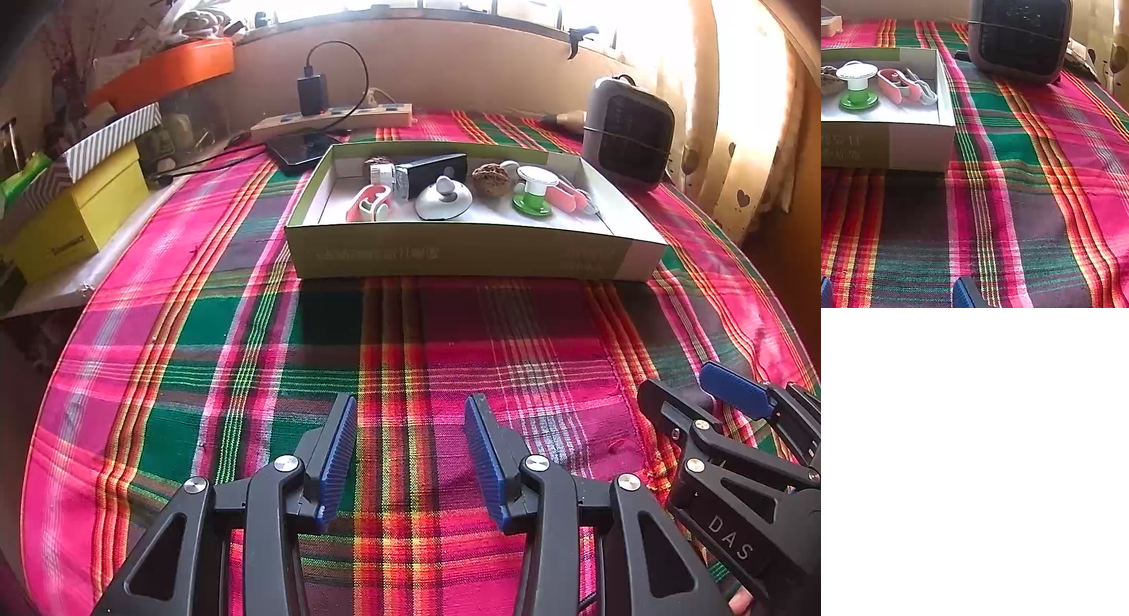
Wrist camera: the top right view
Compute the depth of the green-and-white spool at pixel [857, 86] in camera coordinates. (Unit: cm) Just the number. 21.3
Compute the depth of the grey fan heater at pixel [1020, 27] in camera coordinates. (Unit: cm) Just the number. 30.0
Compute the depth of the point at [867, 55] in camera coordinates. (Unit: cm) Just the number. 26.0
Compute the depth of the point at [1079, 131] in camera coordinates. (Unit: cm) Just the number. 27.5
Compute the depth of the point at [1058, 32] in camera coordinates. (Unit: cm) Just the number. 30.0
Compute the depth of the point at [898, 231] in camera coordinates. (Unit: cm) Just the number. 13.8
